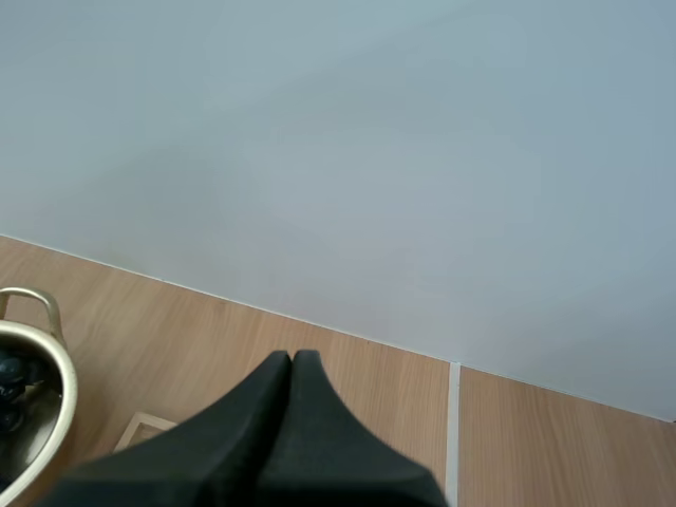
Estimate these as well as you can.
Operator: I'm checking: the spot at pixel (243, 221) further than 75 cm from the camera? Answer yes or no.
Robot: No.
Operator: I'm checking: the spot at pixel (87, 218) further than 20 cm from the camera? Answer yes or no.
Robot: Yes.
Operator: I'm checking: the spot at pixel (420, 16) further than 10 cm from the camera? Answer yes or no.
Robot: Yes.
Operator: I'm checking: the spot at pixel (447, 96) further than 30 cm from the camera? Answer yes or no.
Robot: No.
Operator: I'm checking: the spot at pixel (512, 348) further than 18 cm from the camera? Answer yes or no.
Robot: Yes.
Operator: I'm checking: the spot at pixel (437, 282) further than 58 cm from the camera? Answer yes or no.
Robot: No.
